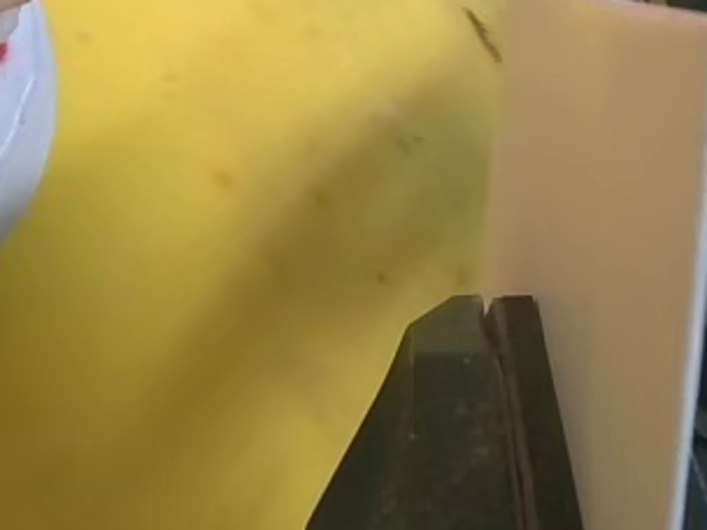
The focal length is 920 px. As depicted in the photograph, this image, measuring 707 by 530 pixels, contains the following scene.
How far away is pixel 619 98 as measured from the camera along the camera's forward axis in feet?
0.204

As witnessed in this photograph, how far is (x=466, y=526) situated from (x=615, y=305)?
0.058 ft

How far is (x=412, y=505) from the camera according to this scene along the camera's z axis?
6.2cm

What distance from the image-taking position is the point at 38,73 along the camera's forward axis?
144 millimetres

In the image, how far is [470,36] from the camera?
0.294m

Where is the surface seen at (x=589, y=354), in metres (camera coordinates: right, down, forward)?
(0.016, 0.006, 0.063)

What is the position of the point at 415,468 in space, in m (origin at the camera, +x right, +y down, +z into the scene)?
(0.004, 0.014, 0.064)

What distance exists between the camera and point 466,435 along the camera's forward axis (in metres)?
0.066

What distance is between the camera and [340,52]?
0.234 m

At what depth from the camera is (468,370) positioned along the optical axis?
2.85 inches

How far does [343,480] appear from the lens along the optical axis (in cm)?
6.9

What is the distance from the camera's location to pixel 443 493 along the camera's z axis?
6.2cm

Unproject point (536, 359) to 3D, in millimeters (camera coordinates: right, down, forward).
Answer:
(14, 7, 71)
